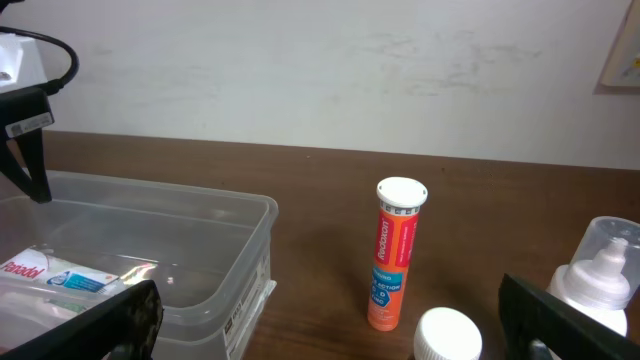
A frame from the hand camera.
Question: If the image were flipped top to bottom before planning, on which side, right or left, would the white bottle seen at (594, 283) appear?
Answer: Right.

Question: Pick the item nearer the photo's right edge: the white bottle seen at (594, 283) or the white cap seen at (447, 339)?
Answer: The white bottle.

